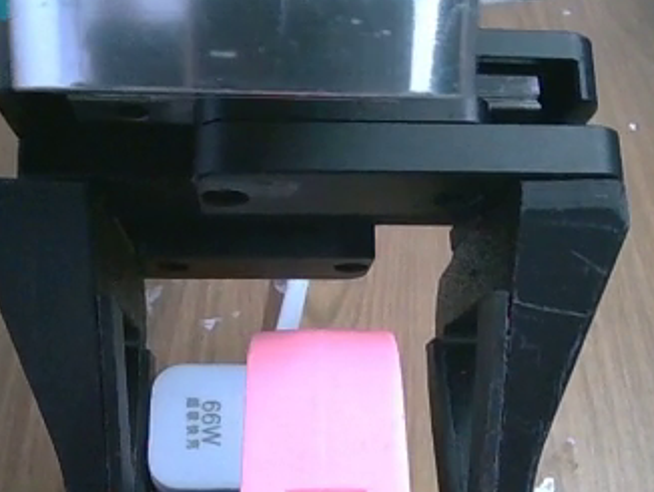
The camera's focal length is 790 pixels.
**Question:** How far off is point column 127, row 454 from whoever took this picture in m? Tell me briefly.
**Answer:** Depth: 0.133 m.

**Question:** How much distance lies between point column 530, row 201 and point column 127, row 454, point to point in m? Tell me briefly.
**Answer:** About 0.080 m apart.

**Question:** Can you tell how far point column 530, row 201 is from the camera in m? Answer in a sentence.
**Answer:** I'd say 0.126 m.

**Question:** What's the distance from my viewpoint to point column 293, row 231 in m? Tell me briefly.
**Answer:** Somewhere near 0.168 m.

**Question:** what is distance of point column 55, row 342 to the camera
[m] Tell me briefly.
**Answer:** Roughly 0.122 m.

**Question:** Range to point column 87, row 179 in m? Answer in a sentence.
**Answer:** The depth is 0.130 m.

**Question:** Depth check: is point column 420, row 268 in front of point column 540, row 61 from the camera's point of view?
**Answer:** No

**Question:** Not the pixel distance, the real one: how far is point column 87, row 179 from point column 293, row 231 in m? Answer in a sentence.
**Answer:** My estimate is 0.051 m.

